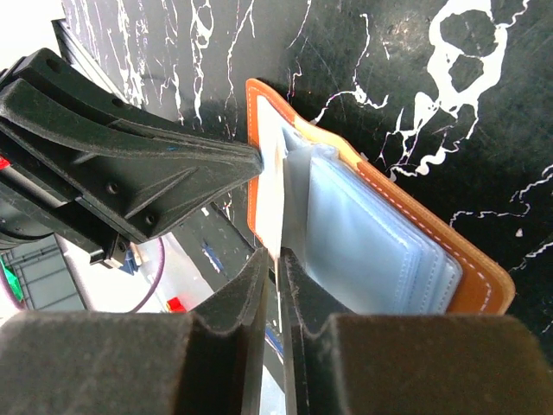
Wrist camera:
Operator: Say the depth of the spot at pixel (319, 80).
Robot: 0.147 meters
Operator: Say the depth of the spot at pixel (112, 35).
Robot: 0.340 meters
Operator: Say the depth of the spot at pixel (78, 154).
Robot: 0.164 meters
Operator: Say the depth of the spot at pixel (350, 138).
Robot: 0.145 meters
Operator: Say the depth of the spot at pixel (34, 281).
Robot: 2.211 meters
